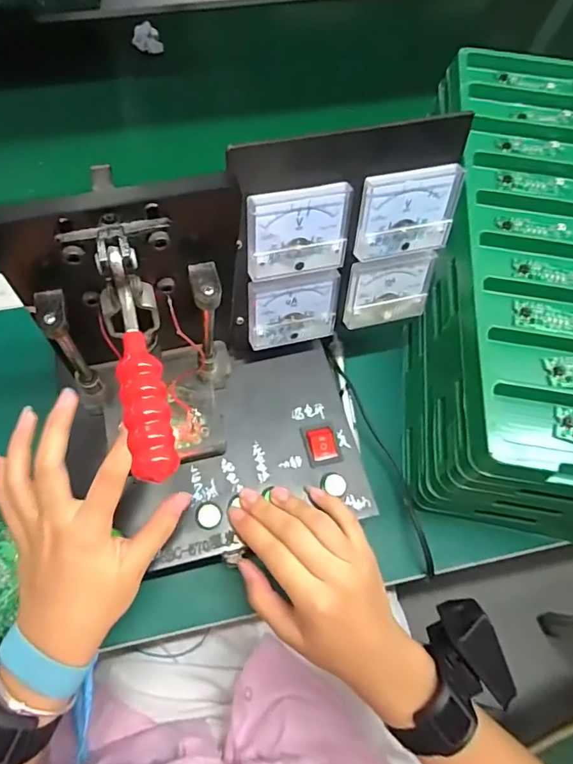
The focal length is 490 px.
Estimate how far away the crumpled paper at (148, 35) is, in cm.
63.6
